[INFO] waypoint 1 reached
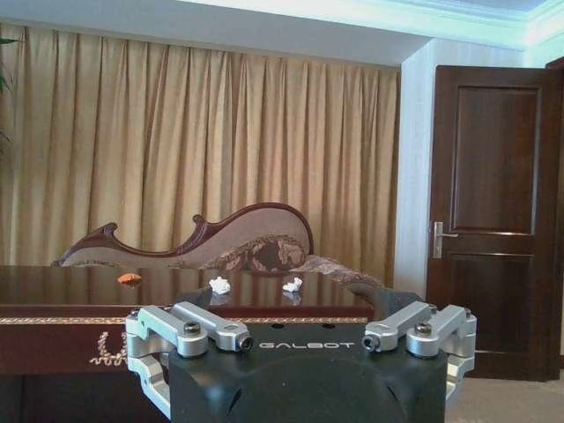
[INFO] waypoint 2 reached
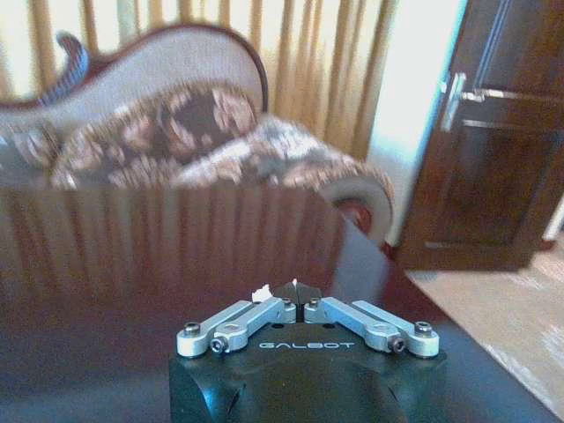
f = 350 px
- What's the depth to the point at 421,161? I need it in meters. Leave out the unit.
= 1.65
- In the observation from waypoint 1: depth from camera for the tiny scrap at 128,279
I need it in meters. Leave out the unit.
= 0.96
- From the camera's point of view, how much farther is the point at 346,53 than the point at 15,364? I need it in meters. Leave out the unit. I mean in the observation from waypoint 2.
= 2.04
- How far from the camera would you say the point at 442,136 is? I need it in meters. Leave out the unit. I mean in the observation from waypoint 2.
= 1.57
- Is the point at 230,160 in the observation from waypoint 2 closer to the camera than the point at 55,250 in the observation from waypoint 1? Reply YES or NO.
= YES
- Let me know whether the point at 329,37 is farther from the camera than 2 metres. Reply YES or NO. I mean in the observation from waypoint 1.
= YES
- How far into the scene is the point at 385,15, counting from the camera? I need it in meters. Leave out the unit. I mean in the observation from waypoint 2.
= 2.19
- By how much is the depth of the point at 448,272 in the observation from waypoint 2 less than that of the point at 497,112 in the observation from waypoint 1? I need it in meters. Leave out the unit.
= 0.30
